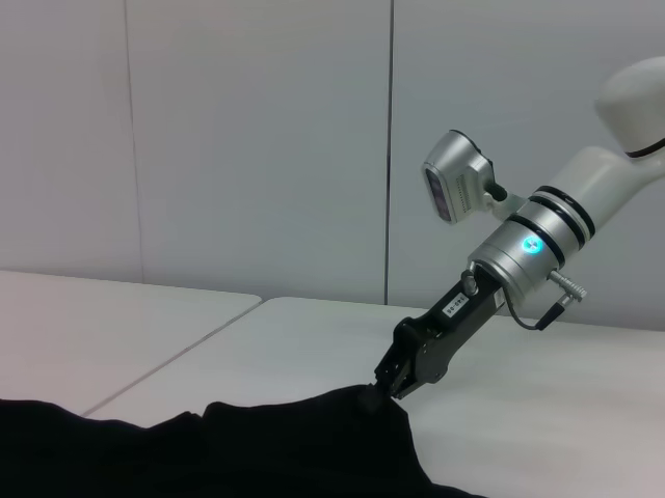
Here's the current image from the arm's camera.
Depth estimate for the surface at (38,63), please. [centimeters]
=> 92.0 centimeters
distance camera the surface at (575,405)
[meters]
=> 0.546 meters
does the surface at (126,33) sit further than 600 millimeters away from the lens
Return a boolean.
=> True
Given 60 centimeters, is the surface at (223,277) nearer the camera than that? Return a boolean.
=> False
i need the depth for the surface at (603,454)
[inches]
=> 18.3 inches
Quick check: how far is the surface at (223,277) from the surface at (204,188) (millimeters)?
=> 131 millimeters
